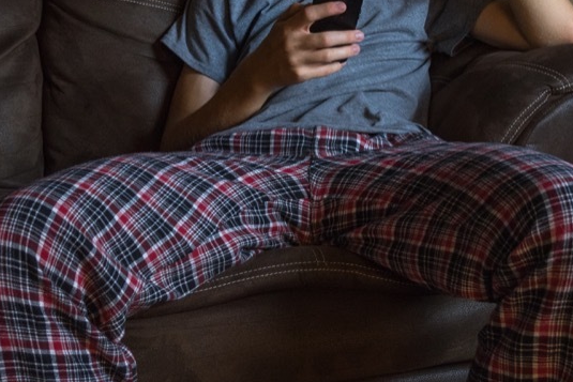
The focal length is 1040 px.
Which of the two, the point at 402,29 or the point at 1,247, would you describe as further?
the point at 402,29

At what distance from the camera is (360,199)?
1.33 meters

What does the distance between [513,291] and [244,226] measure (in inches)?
13.6

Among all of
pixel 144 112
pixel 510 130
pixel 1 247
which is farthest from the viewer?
pixel 144 112

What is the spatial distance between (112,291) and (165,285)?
0.08m

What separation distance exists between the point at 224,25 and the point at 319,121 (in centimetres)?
27

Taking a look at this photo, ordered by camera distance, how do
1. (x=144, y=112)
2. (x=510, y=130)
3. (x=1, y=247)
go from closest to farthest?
(x=1, y=247) < (x=510, y=130) < (x=144, y=112)

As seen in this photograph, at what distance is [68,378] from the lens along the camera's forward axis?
116 centimetres

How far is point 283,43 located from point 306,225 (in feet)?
0.87

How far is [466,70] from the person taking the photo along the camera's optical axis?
1667 millimetres

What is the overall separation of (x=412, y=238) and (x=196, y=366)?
309 mm

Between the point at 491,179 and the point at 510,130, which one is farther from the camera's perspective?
the point at 510,130

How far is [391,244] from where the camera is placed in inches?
50.3

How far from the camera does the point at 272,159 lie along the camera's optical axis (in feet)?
4.69

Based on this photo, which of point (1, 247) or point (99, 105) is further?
point (99, 105)

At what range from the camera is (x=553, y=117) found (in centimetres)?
144

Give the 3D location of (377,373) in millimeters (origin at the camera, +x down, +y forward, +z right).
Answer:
(238, 1381, 119)

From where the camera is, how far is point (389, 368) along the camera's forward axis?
1.37 metres

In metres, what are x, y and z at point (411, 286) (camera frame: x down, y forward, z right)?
(0.12, 1.32, 0.16)

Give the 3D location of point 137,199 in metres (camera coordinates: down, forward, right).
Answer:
(0.01, 1.25, -0.18)

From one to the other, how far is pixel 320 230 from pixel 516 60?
1.45ft

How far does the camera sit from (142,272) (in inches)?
48.1

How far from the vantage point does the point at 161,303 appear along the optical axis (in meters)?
1.26
